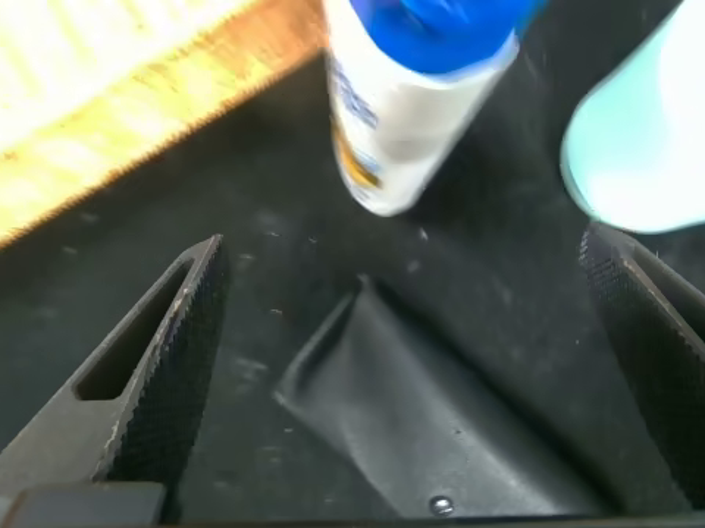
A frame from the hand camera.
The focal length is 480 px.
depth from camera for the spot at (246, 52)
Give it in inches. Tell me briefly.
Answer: About 8.0 inches.
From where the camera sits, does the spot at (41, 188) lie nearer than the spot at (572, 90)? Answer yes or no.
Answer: yes
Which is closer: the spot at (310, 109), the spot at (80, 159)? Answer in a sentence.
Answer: The spot at (80, 159) is closer to the camera.
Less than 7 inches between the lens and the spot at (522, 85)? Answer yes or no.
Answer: no
